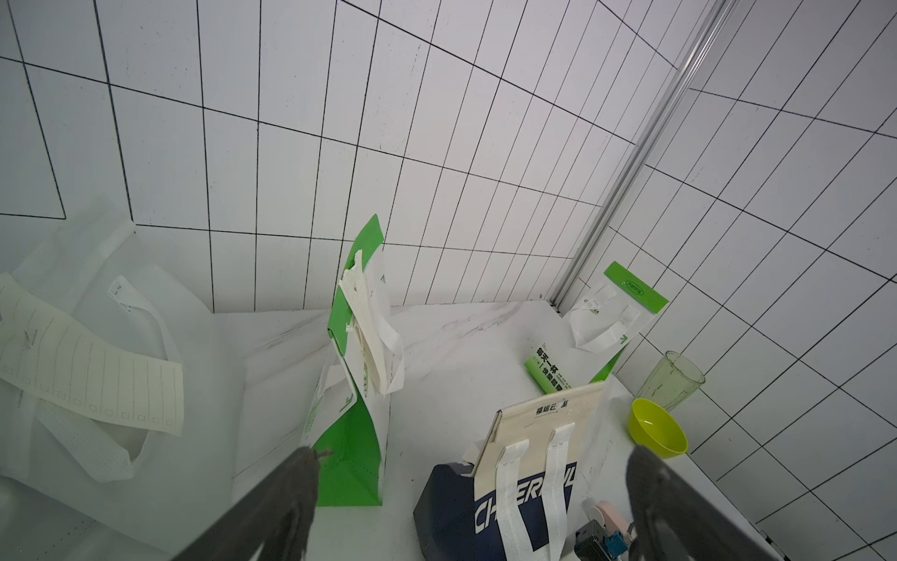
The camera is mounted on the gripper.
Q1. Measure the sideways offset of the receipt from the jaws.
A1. left 10.0 inches

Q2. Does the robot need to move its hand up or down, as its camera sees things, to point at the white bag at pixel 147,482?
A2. down

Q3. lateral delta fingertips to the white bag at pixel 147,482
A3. left 9.0 inches

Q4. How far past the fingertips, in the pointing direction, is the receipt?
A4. 4.2 inches

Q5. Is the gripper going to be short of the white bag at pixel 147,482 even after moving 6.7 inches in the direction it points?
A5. nope

